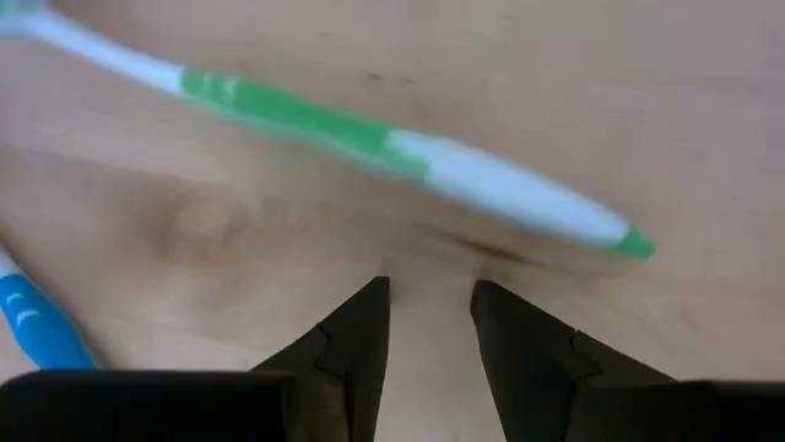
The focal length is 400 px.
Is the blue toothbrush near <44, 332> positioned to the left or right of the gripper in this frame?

Left.

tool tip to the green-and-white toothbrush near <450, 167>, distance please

3.7 cm.

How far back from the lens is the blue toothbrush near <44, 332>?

10.2 cm.

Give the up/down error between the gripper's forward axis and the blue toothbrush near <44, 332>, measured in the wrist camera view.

0.5 cm down.

